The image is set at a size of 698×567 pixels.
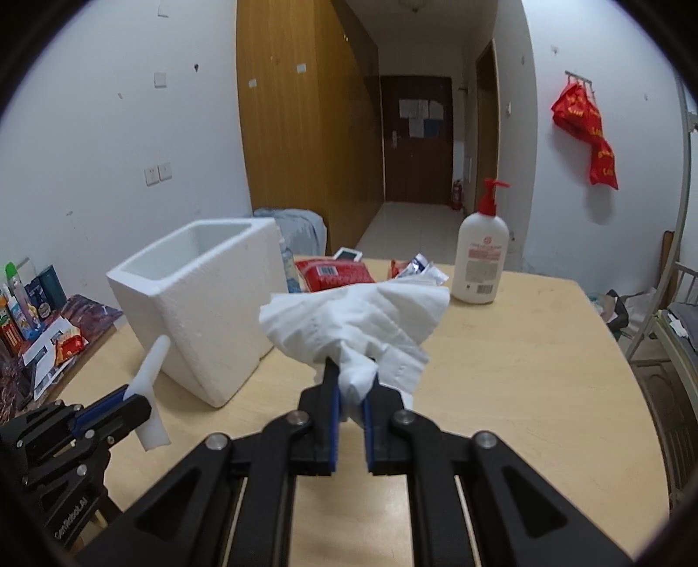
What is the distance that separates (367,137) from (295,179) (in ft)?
4.91

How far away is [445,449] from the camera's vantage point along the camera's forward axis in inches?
2.50

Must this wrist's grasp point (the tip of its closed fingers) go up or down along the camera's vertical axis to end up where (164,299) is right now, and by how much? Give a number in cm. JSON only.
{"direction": "up", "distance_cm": 3.4}

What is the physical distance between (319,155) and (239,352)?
152.8 cm

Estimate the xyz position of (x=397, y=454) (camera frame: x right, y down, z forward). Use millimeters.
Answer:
(14, 46, 68)

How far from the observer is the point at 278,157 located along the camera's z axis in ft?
5.06

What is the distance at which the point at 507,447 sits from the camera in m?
0.06

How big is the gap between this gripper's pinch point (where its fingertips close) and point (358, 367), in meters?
0.03

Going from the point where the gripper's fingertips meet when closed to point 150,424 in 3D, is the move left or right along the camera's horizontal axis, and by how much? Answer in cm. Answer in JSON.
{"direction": "left", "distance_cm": 12.8}

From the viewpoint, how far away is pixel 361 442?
233 mm

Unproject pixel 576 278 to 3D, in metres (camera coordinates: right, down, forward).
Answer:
(1.514, -0.122, 1.305)

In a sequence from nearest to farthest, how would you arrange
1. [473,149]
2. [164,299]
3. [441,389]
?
[164,299]
[441,389]
[473,149]

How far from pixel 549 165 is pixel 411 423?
1.64 metres

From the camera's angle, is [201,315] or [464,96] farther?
[464,96]

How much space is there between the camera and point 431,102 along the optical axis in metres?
2.95

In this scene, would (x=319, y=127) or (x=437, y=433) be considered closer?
(x=437, y=433)

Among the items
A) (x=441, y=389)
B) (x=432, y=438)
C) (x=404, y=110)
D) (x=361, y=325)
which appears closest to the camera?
(x=432, y=438)

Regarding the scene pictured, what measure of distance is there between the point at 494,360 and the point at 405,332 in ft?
0.80

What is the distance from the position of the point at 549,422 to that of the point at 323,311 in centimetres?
28.3

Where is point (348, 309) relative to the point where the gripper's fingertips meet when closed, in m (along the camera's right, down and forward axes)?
(-0.002, -0.030, 0.004)

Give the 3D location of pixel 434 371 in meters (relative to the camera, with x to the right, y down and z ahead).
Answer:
(0.101, 0.089, 0.301)

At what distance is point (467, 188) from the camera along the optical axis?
10.326 feet

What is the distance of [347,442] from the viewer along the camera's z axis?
0.23 meters

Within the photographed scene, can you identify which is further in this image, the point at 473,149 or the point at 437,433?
the point at 473,149

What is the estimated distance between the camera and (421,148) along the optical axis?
3385 mm

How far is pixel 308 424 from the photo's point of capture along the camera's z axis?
3.00 inches

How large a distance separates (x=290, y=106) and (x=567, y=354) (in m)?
1.79
